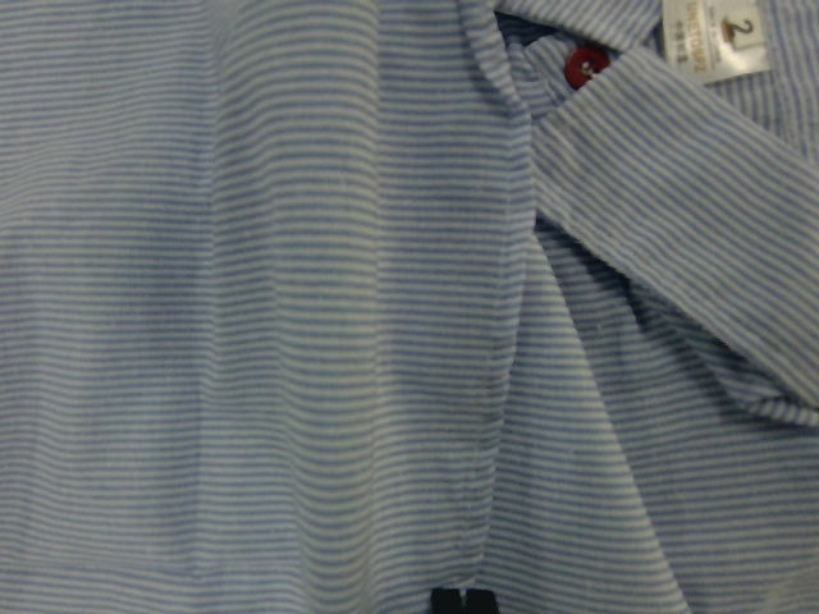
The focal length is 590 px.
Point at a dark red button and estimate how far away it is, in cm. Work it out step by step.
Location: (586, 60)
Edges: (566, 78), (601, 50)
Span in the image = √((601 - 566)² + (78 - 50)²) = 45 px
True span ≈ 1.2 cm
Distance = focal length × true span / span in the image = 590 × 1.2 / 45 = 15.7 cm
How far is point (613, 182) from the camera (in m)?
0.149
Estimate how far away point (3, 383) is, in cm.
16.8
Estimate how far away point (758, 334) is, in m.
0.141
